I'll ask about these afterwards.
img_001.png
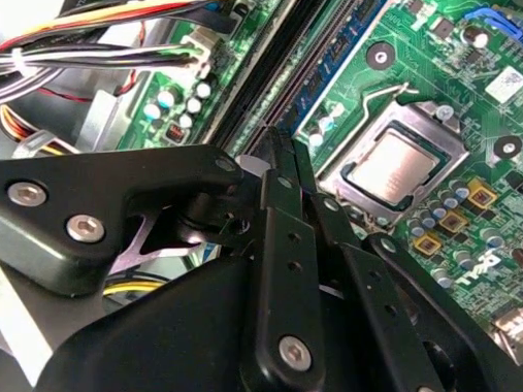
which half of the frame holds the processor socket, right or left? right
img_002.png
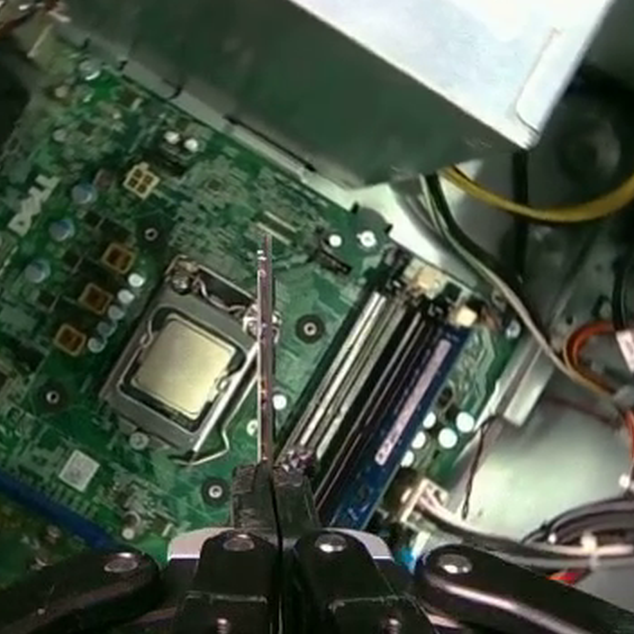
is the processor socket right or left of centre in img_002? left
